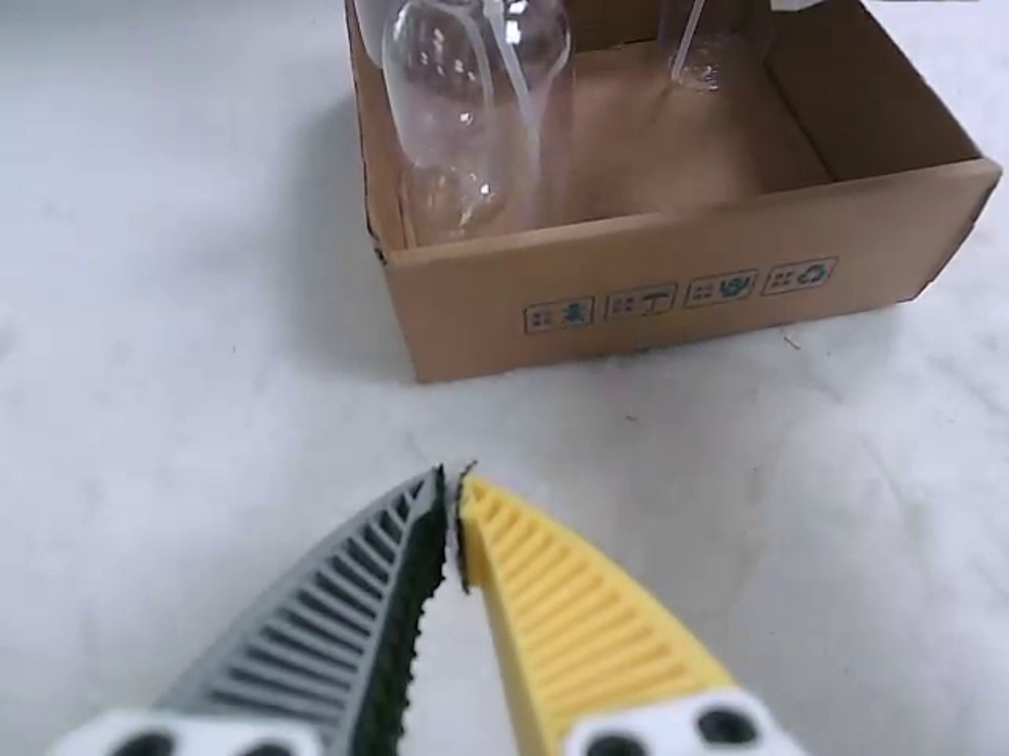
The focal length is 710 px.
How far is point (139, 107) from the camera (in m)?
0.318
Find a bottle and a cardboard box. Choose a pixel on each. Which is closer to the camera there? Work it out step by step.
Bottle: at (710, 38), depth: about 29.2 cm
Cardboard box: at (817, 164), depth: about 25.7 cm
Compare the depths: 25.7 < 29.2
Closer to the camera: cardboard box
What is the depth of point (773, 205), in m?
0.179
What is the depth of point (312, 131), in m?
0.294
